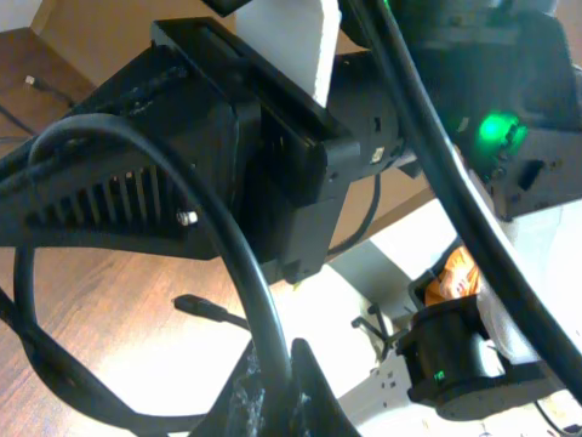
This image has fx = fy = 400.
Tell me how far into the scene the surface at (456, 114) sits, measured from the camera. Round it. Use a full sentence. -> The surface at (456, 114) appears at a camera distance of 18 centimetres.
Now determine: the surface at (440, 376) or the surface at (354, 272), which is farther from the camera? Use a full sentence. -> Of the surface at (440, 376) and the surface at (354, 272), the more distant from the viewpoint is the surface at (354, 272).
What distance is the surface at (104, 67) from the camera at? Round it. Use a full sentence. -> The camera is separated from the surface at (104, 67) by 84 centimetres.
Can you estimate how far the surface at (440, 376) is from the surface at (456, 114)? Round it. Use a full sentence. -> The real-world distance between the surface at (456, 114) and the surface at (440, 376) is approximately 26 centimetres.
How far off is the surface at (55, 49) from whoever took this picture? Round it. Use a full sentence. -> The distance between the lens and the surface at (55, 49) is 83 centimetres.
